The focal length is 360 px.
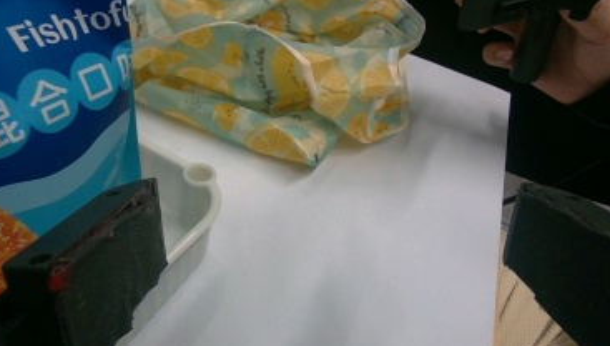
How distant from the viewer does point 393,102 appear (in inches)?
12.06

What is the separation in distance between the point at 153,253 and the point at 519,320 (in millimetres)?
304

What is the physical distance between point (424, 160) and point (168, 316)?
230 millimetres

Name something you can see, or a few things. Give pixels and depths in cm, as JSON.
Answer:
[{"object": "bag", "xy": [34, 92], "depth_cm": 9.4}]

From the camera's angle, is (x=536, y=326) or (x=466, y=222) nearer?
(x=466, y=222)

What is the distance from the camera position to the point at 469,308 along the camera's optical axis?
7.93 inches

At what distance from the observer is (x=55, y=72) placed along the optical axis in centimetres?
9.8

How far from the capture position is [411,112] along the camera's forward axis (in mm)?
366

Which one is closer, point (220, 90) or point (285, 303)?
point (285, 303)

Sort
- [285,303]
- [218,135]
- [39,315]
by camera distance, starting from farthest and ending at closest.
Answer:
[218,135]
[285,303]
[39,315]

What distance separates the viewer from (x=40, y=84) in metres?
0.10

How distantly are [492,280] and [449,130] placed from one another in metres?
0.17

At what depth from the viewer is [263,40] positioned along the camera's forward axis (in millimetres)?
237

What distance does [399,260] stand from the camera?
0.713 feet

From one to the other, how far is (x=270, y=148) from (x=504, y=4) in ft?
0.55

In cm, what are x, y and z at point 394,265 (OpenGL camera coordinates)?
(5.3, -5.5, -21.3)

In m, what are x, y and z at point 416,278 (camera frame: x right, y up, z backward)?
(0.065, -0.062, -0.209)

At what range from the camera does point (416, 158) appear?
304 millimetres
